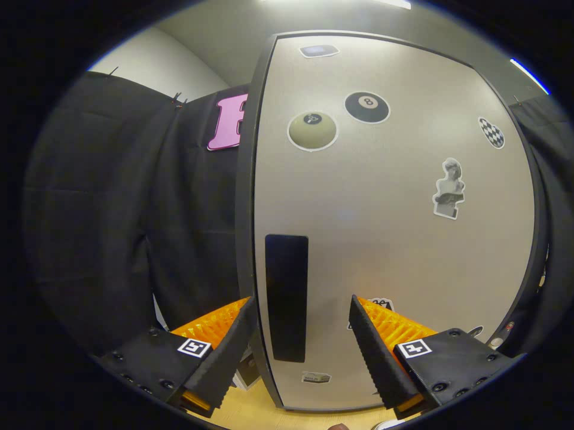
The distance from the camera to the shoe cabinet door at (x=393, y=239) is 14.6 cm.
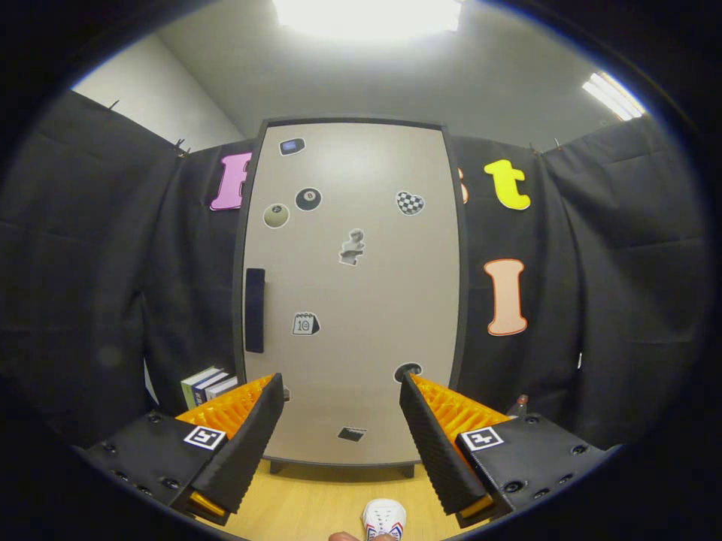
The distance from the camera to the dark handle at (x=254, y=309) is 33.8 cm.
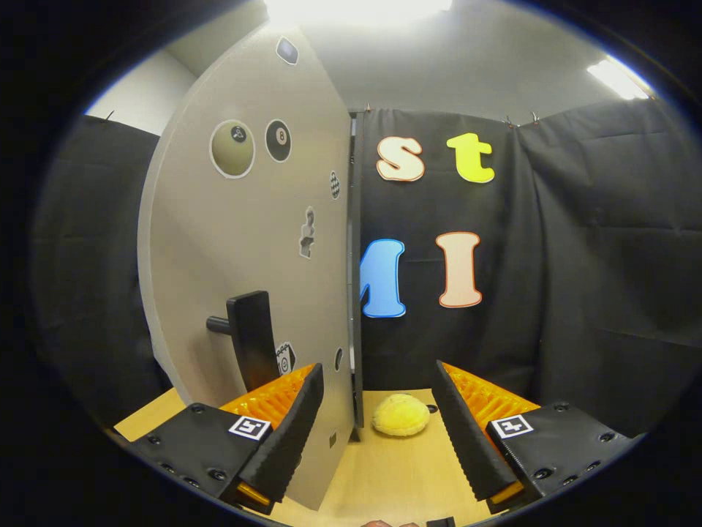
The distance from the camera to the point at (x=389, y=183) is 80.3 cm.
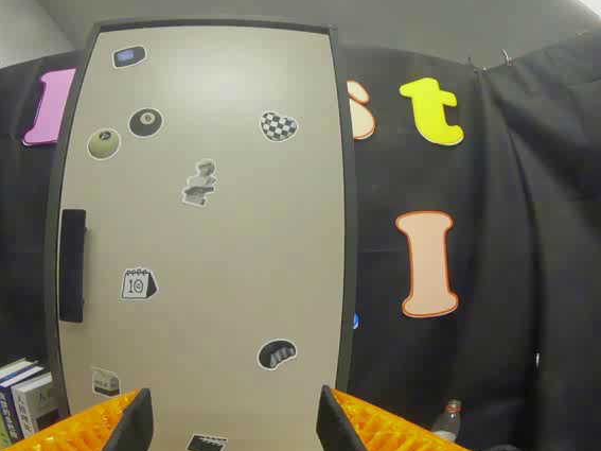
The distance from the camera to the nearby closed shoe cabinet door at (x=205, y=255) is 38.3 cm.
